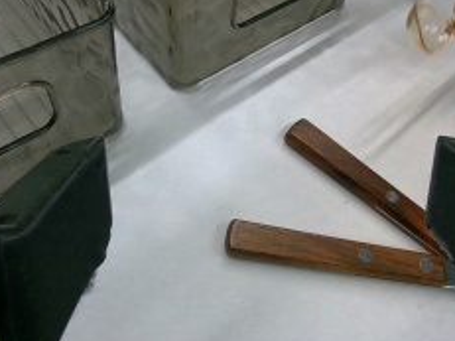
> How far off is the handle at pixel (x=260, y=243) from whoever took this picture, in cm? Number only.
18.5
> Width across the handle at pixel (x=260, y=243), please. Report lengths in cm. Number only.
1.4
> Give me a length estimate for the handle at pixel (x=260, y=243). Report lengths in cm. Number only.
9.7
